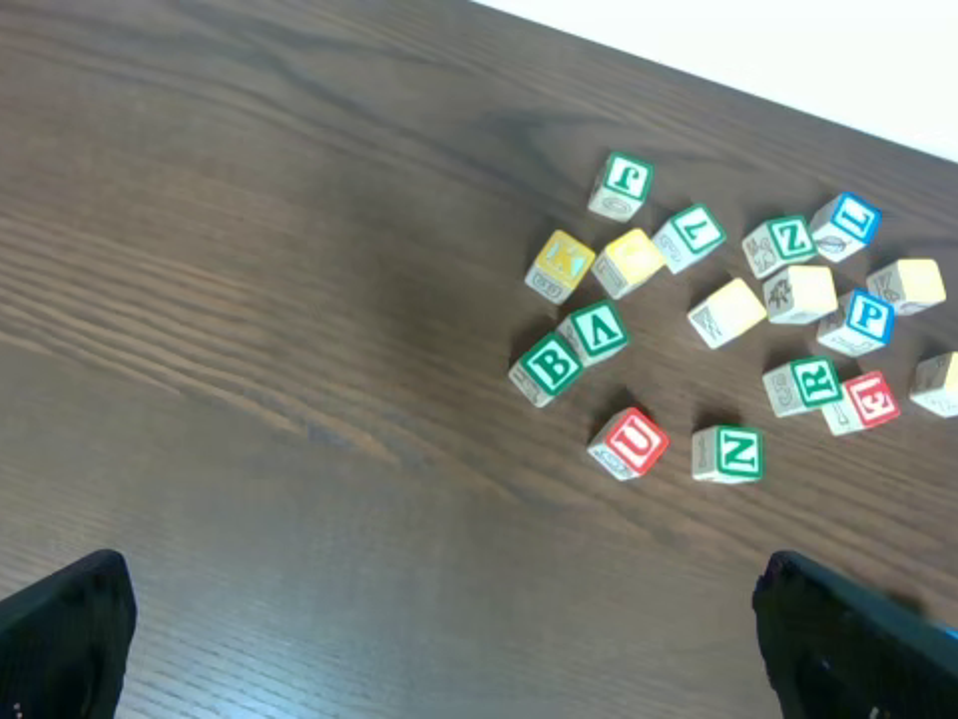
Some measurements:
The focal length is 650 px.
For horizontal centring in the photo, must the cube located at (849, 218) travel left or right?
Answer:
left
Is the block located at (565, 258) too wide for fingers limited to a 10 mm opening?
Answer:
yes
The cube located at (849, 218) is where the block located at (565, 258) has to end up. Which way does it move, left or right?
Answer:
right
